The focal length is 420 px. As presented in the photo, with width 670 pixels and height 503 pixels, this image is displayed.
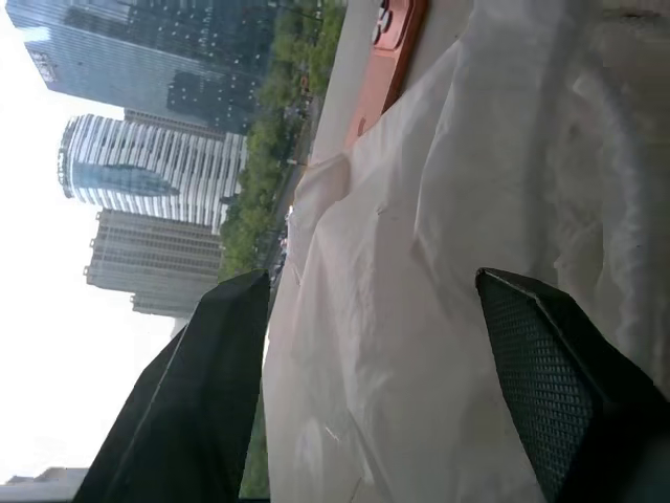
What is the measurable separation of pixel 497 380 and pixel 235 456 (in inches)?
2.45

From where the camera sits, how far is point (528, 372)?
75 mm

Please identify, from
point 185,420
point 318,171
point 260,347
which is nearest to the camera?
point 185,420

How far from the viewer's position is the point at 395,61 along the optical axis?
297 mm

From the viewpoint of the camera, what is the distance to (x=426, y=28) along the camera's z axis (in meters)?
0.278

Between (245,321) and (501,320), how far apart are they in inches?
2.10

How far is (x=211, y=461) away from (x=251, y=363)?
0.069 feet

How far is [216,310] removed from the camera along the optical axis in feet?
0.239

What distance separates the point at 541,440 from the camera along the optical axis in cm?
7.0

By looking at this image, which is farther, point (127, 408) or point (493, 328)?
point (493, 328)

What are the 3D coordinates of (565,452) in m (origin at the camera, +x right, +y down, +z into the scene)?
(0.035, 0.031, 0.063)

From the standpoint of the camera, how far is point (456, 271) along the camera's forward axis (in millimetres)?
111

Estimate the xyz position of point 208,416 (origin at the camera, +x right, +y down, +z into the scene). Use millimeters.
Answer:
(-19, 24, 61)

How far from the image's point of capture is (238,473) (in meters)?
0.072

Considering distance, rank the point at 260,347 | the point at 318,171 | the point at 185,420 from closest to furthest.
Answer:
the point at 185,420 < the point at 260,347 < the point at 318,171

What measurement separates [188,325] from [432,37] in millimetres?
264

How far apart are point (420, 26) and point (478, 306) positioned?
25.2cm

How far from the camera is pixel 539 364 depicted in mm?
71

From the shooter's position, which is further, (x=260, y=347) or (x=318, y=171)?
(x=318, y=171)

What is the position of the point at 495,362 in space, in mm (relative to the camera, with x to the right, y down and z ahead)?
(35, 24, 91)

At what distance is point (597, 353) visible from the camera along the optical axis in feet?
0.205

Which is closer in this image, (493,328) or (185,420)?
(185,420)
